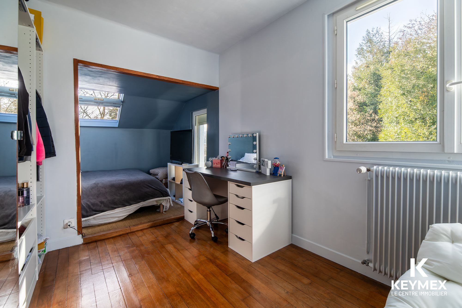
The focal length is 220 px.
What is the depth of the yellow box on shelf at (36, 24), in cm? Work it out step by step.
Edges: (29, 8), (42, 42)
True size ≈ 35.9 cm
Size in the image = √((42 − 29)² + (42 − 8)²) = 36 px
Distance = focal length × true size / size in the image = 220 × 35.9 / 36 = 219.4 cm
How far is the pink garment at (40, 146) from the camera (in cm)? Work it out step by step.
Edges: (37, 123), (37, 165)
True size ≈ 38.8 cm
Size in the image = 165 − 123 = 42 px
Distance = focal length × true size / size in the image = 220 × 38.8 / 42 = 203.2 cm
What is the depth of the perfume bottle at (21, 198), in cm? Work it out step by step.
Edges: (21, 187), (21, 206)
True size ≈ 13.8 cm
Size in the image = 206 − 187 = 19 px
Distance = focal length × true size / size in the image = 220 × 13.8 / 19 = 159.8 cm
